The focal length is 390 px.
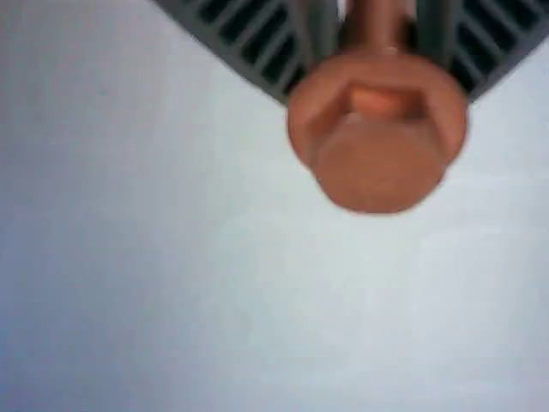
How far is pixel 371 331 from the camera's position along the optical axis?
0.286m

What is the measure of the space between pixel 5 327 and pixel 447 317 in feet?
1.091

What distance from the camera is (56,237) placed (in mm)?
295

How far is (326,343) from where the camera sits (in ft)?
0.943

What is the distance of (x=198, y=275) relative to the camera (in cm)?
29.2

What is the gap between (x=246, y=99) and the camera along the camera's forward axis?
28.9 centimetres

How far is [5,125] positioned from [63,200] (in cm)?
7.3

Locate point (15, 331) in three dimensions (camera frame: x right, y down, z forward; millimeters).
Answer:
(-198, 96, 296)

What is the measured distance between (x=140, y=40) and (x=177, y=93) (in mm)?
49

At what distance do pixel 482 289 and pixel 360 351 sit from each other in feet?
0.325

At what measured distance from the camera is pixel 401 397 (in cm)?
28.5

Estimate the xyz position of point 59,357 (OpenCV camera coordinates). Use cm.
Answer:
(-16.3, 11.5, 29.5)

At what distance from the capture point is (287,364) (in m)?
0.289

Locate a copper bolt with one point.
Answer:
(377, 129)

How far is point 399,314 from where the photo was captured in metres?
0.285
